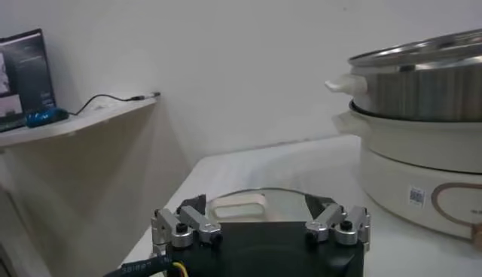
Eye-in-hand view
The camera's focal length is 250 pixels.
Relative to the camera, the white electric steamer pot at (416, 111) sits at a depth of 26.8 centimetres.
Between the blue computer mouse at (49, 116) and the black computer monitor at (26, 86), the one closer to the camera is the blue computer mouse.
